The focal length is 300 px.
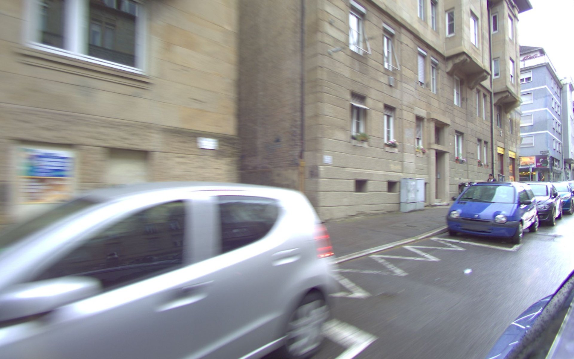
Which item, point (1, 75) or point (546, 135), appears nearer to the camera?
point (1, 75)

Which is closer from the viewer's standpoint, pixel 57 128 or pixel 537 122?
pixel 57 128

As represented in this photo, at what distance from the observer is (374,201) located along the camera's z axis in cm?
1096

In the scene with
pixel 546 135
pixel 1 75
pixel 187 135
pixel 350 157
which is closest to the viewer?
pixel 1 75

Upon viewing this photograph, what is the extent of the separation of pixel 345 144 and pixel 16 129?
8.16 metres

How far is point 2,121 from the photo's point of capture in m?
4.46

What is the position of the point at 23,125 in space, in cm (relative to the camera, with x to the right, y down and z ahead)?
(-403, -76, 460)

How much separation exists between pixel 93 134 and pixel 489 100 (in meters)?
24.2

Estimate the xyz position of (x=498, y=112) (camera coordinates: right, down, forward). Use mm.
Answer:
(15974, -4523, 21984)

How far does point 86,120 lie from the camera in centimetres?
513

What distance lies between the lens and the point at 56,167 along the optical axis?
4932 millimetres

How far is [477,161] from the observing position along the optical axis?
61.4 ft

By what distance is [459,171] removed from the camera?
1663 centimetres

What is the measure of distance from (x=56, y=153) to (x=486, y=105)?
2461 centimetres

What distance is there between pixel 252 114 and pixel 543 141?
141 feet

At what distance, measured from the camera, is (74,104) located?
201 inches

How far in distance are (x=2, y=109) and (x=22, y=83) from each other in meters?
0.49

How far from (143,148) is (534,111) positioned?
4877cm

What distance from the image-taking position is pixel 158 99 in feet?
19.7

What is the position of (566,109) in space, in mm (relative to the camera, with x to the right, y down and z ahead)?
(43600, -9769, 45658)

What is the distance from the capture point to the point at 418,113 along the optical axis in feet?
44.7

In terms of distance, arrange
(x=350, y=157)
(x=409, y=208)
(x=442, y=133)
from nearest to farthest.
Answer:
(x=350, y=157), (x=409, y=208), (x=442, y=133)

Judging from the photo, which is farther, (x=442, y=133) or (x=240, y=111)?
(x=442, y=133)
